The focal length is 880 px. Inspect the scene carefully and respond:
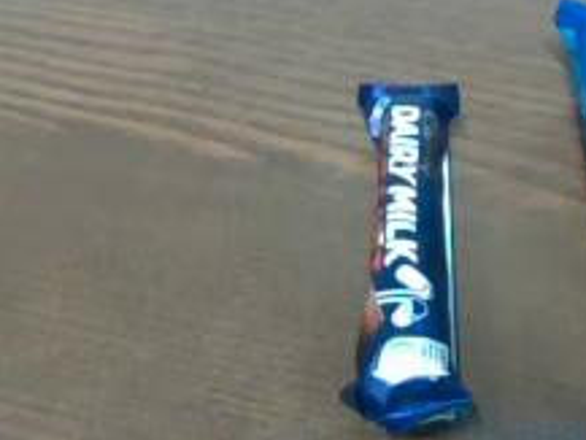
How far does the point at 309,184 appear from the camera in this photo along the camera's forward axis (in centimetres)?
32.5

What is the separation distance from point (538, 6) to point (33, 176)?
0.238 metres

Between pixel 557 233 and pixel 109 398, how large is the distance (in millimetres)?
160

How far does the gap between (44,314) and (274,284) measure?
73 millimetres

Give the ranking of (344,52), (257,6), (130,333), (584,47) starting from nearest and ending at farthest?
(130,333) → (584,47) → (344,52) → (257,6)

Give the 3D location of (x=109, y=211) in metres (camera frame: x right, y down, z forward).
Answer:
(-0.063, -0.003, 0.317)

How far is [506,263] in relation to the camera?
0.972ft

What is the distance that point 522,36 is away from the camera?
1.269ft

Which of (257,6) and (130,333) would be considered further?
(257,6)

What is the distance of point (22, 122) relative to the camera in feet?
1.151

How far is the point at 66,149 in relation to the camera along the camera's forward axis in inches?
13.37

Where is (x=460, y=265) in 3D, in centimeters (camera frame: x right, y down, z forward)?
(5.8, 1.6, 29.6)

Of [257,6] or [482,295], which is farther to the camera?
[257,6]

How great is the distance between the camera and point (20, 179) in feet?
1.078

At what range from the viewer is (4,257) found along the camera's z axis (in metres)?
0.304

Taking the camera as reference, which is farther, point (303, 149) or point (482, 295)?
point (303, 149)

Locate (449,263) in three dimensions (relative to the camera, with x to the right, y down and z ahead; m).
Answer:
(0.050, 0.014, 0.272)

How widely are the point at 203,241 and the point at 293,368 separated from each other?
6.1 cm

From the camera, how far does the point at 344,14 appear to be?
39.9 centimetres

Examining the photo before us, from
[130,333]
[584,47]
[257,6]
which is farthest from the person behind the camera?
[257,6]

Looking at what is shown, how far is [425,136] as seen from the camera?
0.301 metres

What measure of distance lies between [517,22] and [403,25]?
5.3 centimetres
